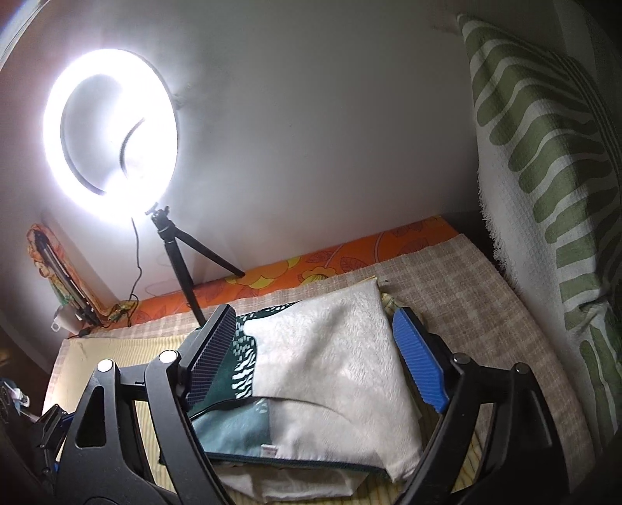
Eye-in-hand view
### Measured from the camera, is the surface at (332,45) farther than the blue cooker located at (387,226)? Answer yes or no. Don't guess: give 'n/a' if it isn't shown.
n/a

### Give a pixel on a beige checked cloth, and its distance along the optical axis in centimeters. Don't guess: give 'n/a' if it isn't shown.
(446,280), 29.9 cm

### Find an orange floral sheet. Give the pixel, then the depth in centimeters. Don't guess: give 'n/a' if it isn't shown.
(350,260), 41.3 cm

